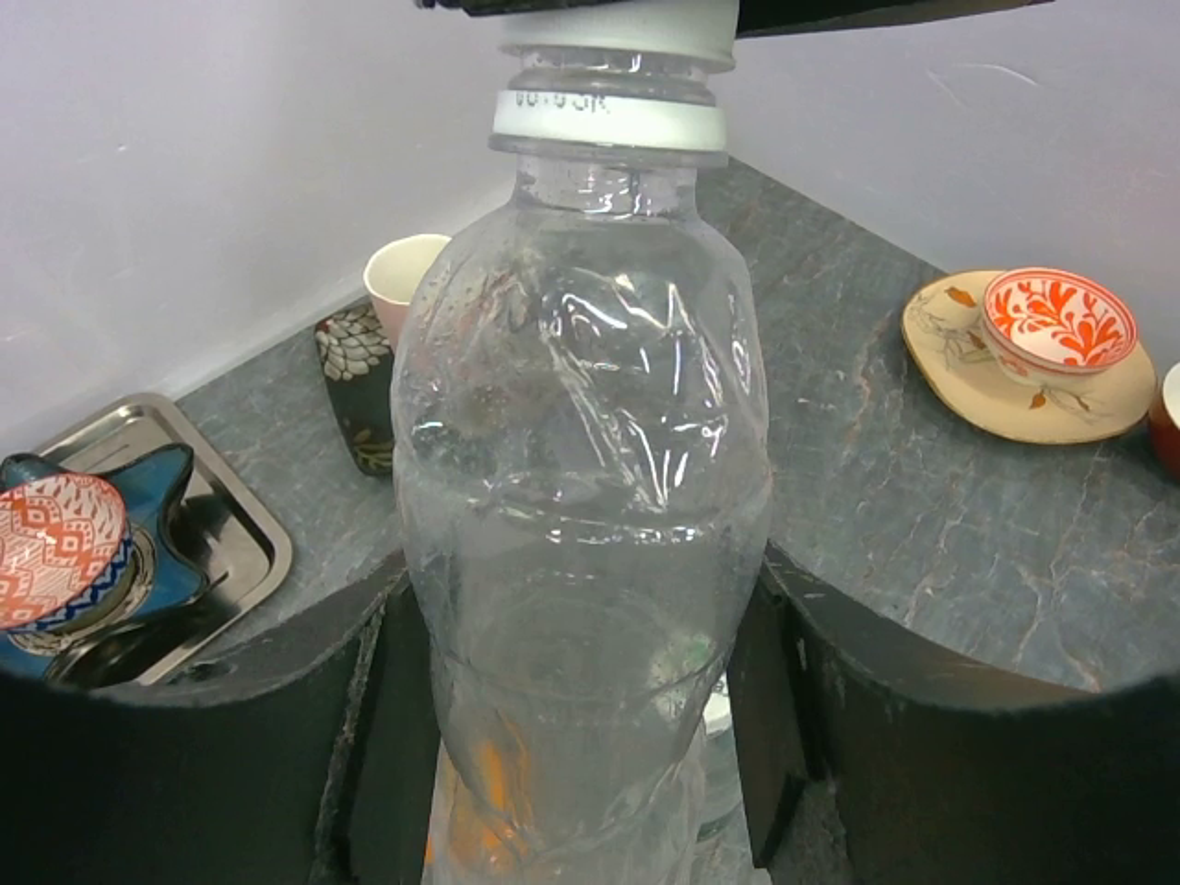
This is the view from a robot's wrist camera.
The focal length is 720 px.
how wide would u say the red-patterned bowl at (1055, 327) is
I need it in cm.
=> That'd be about 11.5 centimetres.
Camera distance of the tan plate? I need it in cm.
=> Roughly 65.0 centimetres from the viewpoint.
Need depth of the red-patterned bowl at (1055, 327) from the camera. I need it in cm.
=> Looks like 60.7 centimetres.
